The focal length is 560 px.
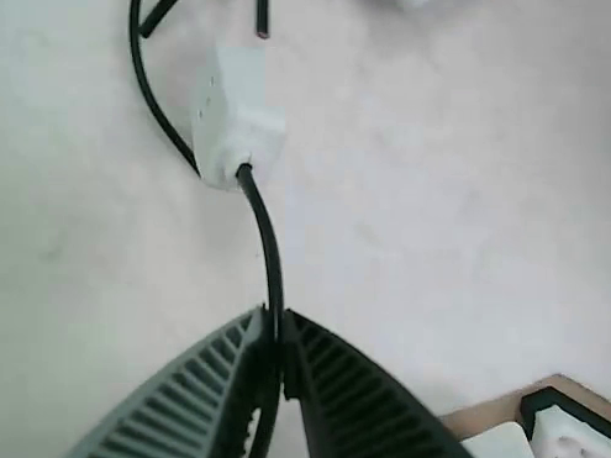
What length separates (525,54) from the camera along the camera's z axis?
0.20 meters

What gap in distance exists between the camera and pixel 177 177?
22.0cm

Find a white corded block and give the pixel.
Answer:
(233, 112)

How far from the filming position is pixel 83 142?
21.8cm

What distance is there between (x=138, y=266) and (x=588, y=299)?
0.18m

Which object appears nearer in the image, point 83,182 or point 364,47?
point 364,47

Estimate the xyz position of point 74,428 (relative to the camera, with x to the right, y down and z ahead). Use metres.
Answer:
(-0.107, 0.093, 0.261)

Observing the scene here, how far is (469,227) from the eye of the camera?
0.22 m

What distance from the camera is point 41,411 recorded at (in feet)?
0.85

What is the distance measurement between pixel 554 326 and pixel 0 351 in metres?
0.24

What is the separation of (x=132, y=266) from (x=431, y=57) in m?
0.14

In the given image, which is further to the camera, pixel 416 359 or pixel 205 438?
pixel 416 359

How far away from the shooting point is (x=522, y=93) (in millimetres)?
202

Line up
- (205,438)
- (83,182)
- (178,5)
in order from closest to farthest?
1. (205,438)
2. (178,5)
3. (83,182)

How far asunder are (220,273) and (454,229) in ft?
0.32

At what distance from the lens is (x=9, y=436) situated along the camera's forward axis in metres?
0.27

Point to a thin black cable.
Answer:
[268,236]

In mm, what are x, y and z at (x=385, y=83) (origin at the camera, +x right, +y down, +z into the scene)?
(29, -53, 204)

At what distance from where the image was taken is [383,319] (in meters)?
0.23
